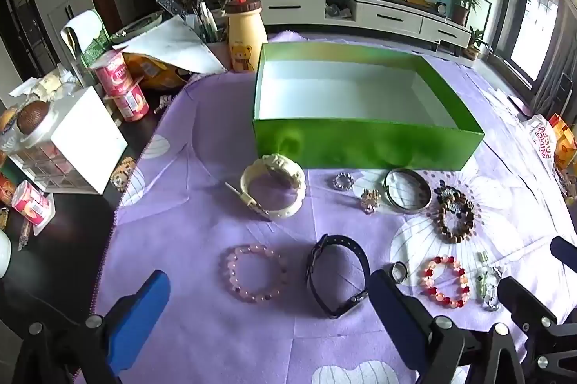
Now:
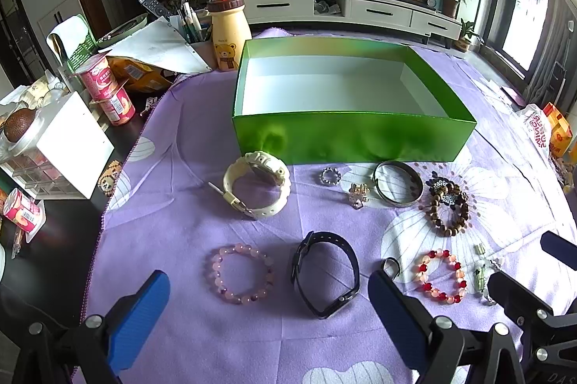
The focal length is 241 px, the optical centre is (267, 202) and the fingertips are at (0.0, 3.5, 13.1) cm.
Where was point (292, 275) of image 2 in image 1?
[305, 276]
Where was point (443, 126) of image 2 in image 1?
[452, 136]
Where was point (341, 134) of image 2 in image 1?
[355, 141]
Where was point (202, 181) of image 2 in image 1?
[219, 181]
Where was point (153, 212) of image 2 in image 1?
[167, 210]
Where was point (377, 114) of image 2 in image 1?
[390, 123]
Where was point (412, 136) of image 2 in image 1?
[422, 145]
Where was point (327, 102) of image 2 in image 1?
[341, 109]
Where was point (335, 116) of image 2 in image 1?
[350, 123]
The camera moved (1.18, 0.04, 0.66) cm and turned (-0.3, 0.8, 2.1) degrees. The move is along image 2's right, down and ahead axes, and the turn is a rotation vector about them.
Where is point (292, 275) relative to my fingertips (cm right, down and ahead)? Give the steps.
Same point in image 1: (305, 276)
Lens distortion: too large to triangulate
Depth ≈ 19.5 cm
Right of the camera ≈ 2.1 cm
Down from the camera ≈ 6.1 cm
Offset = (right, down, depth) - fingertips = (2.1, 6.1, 19.5) - (0.0, 3.5, 13.1) = (2.1, 2.6, 6.4) cm
Between the fingers? no
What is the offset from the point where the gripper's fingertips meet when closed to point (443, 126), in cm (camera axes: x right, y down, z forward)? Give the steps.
Same point in image 1: (452, 136)
Lens distortion: too large to triangulate
Depth ≈ 19.7 cm
Right of the camera ≈ 18.7 cm
Down from the camera ≈ -8.2 cm
Offset = (right, down, depth) - fingertips = (18.7, -8.2, 19.7) - (0.0, 3.5, 13.1) = (18.7, -11.7, 6.6) cm
Between the fingers? no
